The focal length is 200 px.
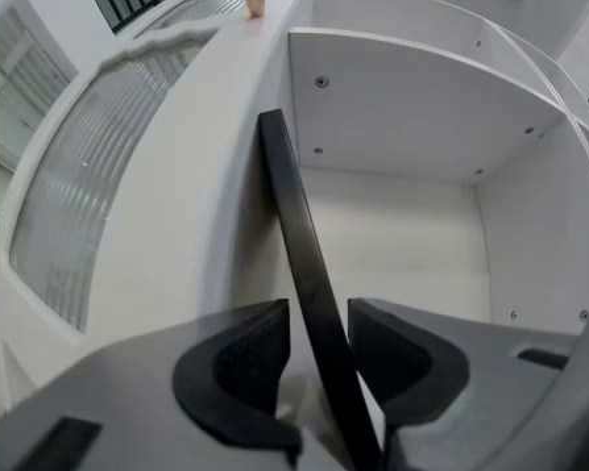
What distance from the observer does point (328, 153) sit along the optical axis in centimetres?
30.5

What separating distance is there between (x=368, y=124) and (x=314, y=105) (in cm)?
7.8

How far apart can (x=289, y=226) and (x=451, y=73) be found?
9.09 inches

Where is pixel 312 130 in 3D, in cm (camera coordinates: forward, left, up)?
(26.0, -2.4, 15.1)

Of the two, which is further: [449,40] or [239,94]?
[449,40]

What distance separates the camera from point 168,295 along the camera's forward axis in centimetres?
7.1

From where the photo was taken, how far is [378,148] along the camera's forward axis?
272 millimetres

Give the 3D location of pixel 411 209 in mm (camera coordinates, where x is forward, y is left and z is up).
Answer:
(322, -214, 43)

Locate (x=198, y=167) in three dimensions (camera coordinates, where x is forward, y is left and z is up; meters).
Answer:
(0.082, 0.044, 0.029)

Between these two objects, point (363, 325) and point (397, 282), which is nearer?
point (363, 325)

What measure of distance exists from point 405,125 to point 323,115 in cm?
11.4

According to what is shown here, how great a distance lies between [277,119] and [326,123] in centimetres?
15.6

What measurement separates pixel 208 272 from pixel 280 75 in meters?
0.16

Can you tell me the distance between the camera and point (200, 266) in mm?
74

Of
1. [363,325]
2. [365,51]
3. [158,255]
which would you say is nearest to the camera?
[158,255]

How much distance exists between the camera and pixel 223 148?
8.5 cm

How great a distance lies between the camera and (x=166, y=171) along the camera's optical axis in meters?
0.08

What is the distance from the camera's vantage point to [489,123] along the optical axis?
0.17 metres

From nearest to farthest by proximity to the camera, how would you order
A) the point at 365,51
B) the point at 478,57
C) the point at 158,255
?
1. the point at 158,255
2. the point at 365,51
3. the point at 478,57

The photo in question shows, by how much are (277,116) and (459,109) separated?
23.5 cm

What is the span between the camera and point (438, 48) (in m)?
0.26

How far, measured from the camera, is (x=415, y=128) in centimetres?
21.5

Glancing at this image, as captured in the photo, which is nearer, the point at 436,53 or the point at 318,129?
the point at 436,53
